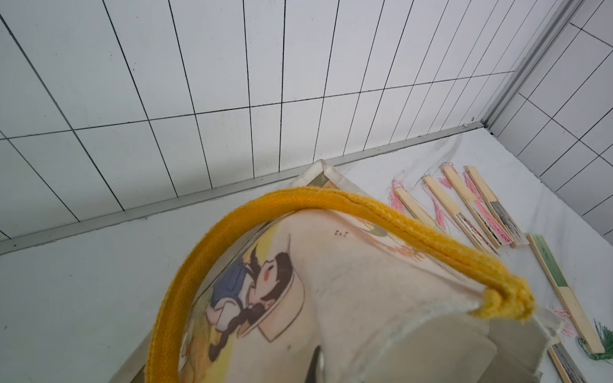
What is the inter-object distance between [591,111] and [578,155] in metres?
0.100

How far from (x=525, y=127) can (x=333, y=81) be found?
623 millimetres

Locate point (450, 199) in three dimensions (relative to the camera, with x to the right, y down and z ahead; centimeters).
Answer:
(30.3, 1.6, 53.6)

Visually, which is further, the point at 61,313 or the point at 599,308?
the point at 599,308

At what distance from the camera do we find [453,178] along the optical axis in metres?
0.576

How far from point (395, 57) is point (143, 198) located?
1.590 ft

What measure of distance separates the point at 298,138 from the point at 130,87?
0.257 metres

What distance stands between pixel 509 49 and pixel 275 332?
0.809 metres

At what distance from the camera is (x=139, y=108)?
363 millimetres

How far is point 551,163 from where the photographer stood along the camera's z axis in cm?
67.3

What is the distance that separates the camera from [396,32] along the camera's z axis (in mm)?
451

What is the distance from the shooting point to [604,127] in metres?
0.566

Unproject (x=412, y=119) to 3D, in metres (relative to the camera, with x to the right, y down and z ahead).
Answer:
(0.258, -0.162, 0.635)

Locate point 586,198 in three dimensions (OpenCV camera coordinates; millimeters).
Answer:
(708, 16, 616)

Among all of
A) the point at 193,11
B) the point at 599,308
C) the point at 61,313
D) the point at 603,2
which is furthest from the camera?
the point at 603,2

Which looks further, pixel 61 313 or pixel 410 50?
pixel 410 50

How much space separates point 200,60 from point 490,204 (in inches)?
23.14

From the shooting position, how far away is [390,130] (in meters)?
0.623

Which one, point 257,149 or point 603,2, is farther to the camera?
point 603,2

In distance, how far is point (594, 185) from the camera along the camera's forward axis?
59.8 cm

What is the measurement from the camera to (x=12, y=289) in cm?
36.1

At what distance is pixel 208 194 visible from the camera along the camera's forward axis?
0.486 meters

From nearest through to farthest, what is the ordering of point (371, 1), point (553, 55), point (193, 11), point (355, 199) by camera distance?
point (355, 199) → point (193, 11) → point (371, 1) → point (553, 55)
